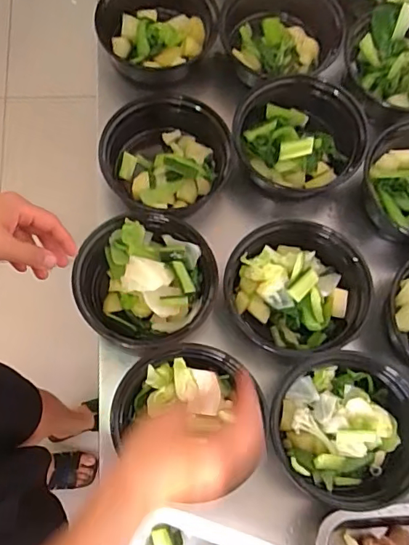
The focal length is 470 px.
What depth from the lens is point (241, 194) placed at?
0.693 meters

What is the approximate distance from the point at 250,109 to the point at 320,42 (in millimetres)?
147

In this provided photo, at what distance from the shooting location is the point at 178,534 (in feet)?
1.568

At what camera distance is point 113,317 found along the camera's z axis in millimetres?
569

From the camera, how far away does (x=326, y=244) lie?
604 mm

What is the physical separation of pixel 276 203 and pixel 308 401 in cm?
27.8

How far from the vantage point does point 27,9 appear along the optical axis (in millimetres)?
1822

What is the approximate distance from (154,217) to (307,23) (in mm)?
388

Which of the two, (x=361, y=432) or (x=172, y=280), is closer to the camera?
(x=361, y=432)

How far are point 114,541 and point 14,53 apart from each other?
1803 mm

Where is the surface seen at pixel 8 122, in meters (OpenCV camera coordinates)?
(-0.718, -0.526, 1.697)

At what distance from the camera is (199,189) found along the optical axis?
0.644 meters

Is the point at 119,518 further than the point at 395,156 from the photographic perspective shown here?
No

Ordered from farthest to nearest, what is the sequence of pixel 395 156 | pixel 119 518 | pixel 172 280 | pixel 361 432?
pixel 395 156 > pixel 172 280 > pixel 361 432 > pixel 119 518

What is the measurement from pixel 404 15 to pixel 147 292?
0.530 meters

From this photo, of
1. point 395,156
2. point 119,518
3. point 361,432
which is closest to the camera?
point 119,518

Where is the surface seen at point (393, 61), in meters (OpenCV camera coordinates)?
(0.250, -0.280, 0.742)

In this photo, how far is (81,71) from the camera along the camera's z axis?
1651 millimetres

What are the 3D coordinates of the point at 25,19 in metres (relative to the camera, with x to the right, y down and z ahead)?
(-0.671, -0.902, 1.784)

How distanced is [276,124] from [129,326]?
329mm

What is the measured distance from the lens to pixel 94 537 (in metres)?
0.302

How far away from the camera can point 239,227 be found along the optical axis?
0.718 m

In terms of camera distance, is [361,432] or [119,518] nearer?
[119,518]
